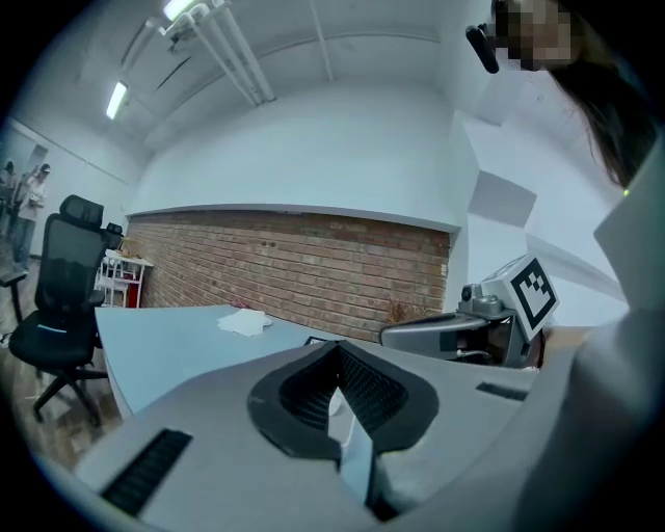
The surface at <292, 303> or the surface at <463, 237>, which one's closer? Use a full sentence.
When the surface at <463, 237> and the surface at <292, 303> are compared by distance to the camera, the closer is the surface at <463, 237>.
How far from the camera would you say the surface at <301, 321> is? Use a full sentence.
By my estimate, the surface at <301, 321> is 0.863 m from the camera.
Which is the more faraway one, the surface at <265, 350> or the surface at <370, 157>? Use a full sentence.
Seen from the camera, of the surface at <265, 350> and the surface at <370, 157> the further one is the surface at <370, 157>.
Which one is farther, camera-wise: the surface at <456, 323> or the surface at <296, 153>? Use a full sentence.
Between the surface at <456, 323> and the surface at <296, 153>, the one lying at greater depth is the surface at <296, 153>.
